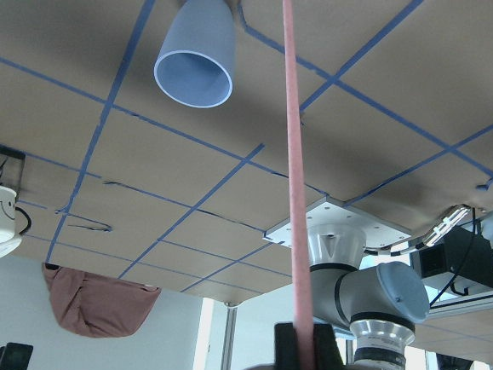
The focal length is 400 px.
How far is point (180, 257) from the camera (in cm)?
117.9
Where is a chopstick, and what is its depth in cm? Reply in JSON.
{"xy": [293, 170], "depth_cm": 18.5}
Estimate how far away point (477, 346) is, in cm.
166.8
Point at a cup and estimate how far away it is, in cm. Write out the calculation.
Location: (198, 64)
Endpoints: (159, 53), (235, 54)
Size in pixels = sqrt((235 - 159)**2 + (54 - 53)**2) = 76 px
True size ~ 7.6 cm
Distance from the camera = focal length * true size / size in pixels = 400 * 7.6 / 76 = 40.0 cm
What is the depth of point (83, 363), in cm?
211.5
